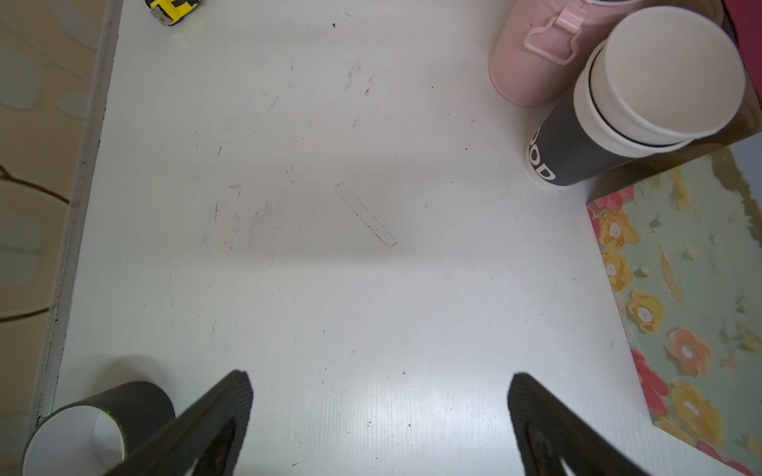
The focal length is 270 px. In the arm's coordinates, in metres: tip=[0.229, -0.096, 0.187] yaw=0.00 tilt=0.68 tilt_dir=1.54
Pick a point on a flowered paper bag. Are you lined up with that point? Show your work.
Flowered paper bag: at (680, 309)
Where the gripper would land if lowered vertically: (376, 328)
Offset right in the image ~ 0.242 m
Offset up in the image ~ 0.019 m
Image right, in the arm's axes = (cos(yaw), sin(yaw)) = (cos(0.00), sin(0.00)) = (1.000, 0.000)
Image up, in the arm's axes = (-sin(yaw), cos(yaw)) = (0.000, 1.000)
Move = offset right * image right + offset up * image up = 0.242 * (1.000, 0.000) + 0.019 * (0.000, 1.000) = (0.242, 0.019) m
New position = tip + move = (0.229, -0.096) + (0.242, 0.019) = (0.471, -0.077) m
Distance to move = sqrt(0.242**2 + 0.019**2) = 0.243 m
Lined up (within 0.02 m)? 0.243 >= 0.02, so no
